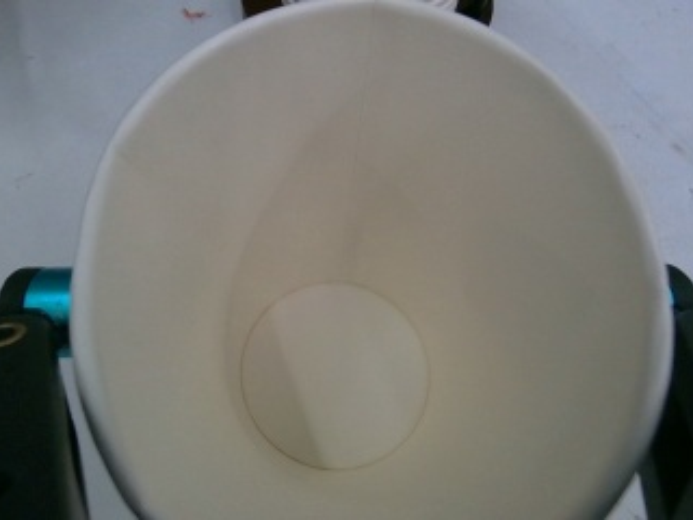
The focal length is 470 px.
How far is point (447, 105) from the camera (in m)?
0.08
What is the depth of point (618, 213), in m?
0.07
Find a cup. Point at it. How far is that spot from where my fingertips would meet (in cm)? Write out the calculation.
Where the fingertips would meet: pixel (332, 295), depth ≈ 11.2 cm
Cup: pixel (358, 282), depth ≈ 12.0 cm
Ahead = object depth − fingertip depth = 12.0 − 11.2 = 0.8 cm
Right of the fingertips ≈ 0.7 cm
Down from the fingertips ≈ -0.3 cm
Straight-line distance = √(ahead² + right² + down²) = √(0.8² + 0.7² + (-0.3)²) = 1.1 cm
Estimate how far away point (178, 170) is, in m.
0.08
